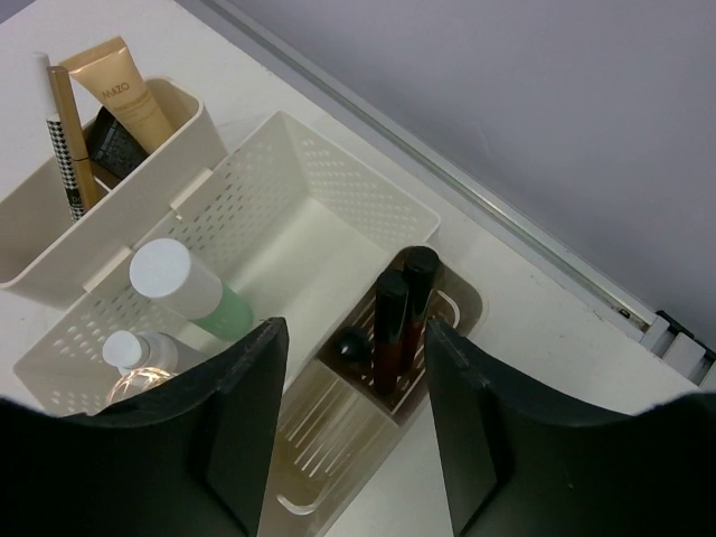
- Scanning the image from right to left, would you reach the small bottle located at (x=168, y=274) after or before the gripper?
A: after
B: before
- A
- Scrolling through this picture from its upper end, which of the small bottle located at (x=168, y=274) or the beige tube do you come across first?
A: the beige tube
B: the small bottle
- A
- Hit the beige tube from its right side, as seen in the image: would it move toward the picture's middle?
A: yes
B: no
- B
